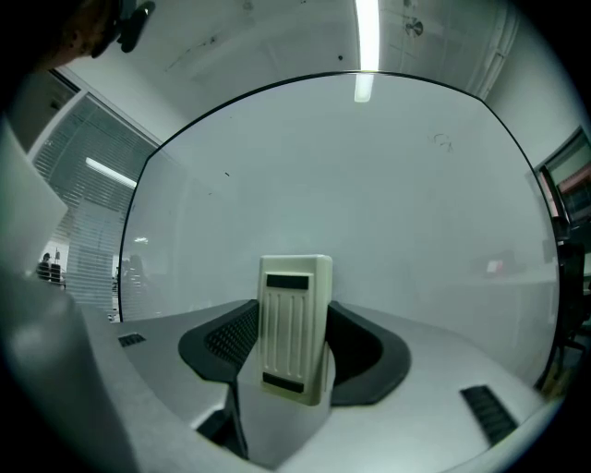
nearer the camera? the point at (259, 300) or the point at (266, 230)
point at (259, 300)
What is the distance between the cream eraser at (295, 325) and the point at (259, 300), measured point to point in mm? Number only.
32
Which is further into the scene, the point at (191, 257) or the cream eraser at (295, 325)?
point at (191, 257)
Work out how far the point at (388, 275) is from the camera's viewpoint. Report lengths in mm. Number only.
106
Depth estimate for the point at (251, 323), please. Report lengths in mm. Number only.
81
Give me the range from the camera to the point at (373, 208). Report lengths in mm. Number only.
122
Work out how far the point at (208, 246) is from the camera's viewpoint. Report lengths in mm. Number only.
151
